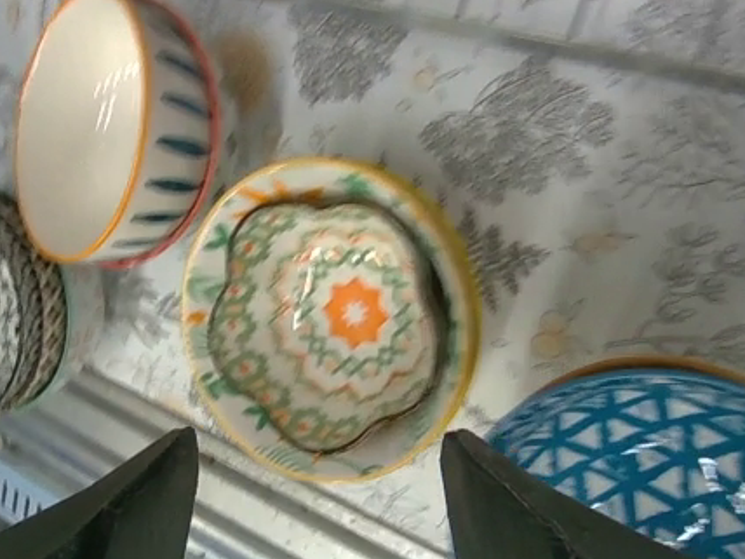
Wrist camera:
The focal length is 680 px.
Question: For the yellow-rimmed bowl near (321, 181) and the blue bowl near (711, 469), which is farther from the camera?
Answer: the yellow-rimmed bowl

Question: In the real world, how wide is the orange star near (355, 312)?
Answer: 0.9 inches

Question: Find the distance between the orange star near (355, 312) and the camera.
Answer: 11.1 inches

